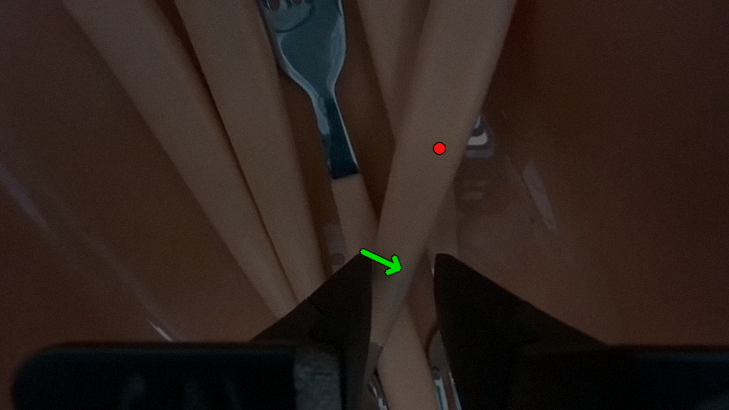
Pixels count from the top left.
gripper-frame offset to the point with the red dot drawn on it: Right 0.008 metres, up 0.035 metres and forward 0.005 metres.
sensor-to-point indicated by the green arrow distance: 0.112 metres.
